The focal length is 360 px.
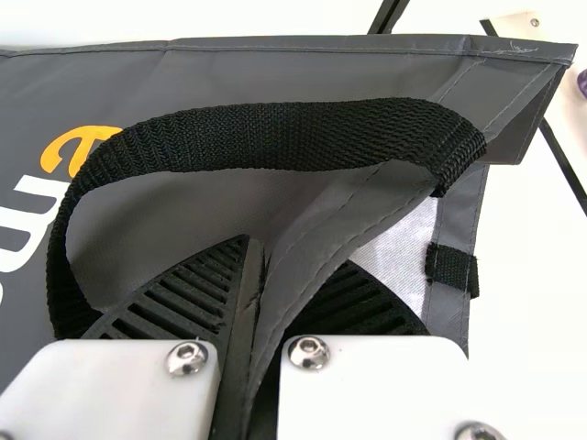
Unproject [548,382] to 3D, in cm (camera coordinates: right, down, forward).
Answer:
(28.1, 18.5, 39.0)

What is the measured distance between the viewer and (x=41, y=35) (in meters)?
0.297

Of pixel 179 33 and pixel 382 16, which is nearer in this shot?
pixel 179 33

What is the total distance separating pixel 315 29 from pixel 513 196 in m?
0.318

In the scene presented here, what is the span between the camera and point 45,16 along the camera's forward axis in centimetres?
28.3

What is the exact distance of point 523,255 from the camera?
0.427m

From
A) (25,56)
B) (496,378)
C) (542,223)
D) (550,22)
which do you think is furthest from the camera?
(550,22)

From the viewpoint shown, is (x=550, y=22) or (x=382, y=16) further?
(x=550, y=22)

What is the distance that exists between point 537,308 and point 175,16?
49.7 centimetres

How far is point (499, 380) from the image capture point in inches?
14.99

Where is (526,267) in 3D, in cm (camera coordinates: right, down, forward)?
(27.8, 6.3, 42.4)

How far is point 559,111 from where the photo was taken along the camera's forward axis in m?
0.497

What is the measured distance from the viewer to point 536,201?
0.452 m

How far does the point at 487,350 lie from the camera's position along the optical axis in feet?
1.270

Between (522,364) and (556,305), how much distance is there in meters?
0.086

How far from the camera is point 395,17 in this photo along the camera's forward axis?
17.39 inches

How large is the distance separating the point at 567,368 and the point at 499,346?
8.5 centimetres
